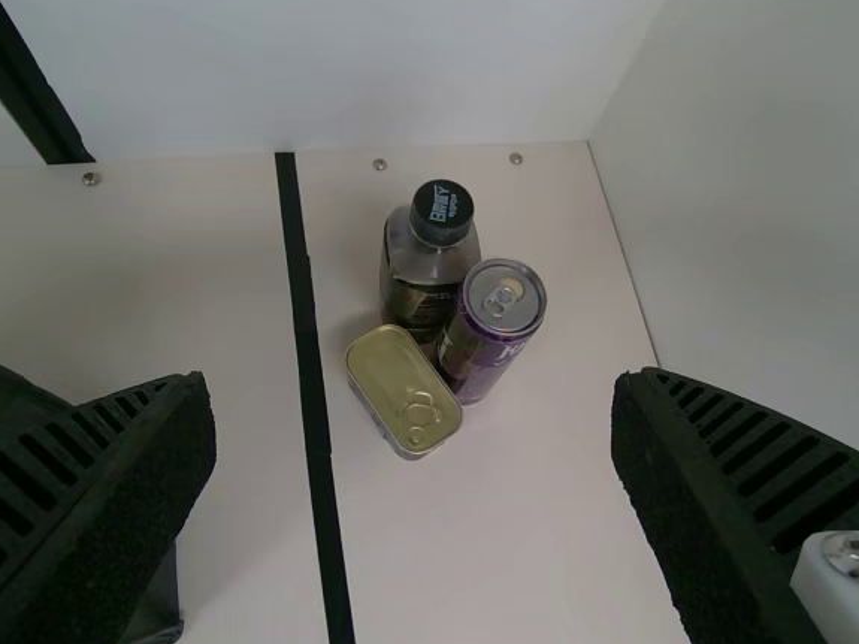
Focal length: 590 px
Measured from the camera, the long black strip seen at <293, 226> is 20.9 in away.
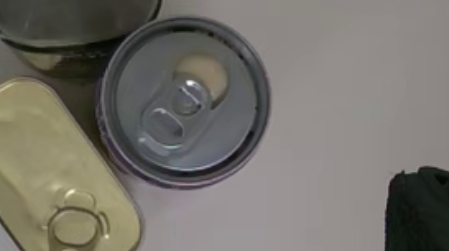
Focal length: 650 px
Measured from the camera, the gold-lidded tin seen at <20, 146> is 11.7 in away.
